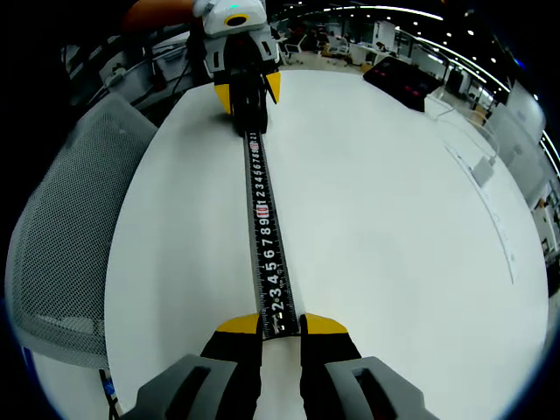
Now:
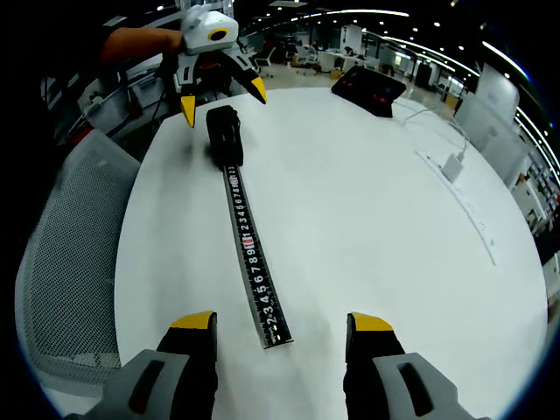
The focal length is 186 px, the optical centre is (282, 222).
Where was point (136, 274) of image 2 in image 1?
[137, 239]
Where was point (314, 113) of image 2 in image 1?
[345, 95]
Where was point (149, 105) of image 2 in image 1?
[173, 79]
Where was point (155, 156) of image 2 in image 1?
[173, 123]
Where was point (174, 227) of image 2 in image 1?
[184, 192]
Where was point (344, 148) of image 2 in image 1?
[374, 132]
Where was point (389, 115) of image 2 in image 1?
[421, 110]
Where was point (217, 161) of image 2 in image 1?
[238, 127]
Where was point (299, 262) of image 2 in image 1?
[318, 244]
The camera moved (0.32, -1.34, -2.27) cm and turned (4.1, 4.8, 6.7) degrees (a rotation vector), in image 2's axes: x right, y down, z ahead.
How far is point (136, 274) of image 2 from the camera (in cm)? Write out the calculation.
In image 1: (137, 239)
Lens distortion: too large to triangulate
Depth by eye ≈ 17.5 cm
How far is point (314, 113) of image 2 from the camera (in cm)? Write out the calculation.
In image 1: (345, 95)
Lens distortion: too large to triangulate
Depth by eye ≈ 37.0 cm
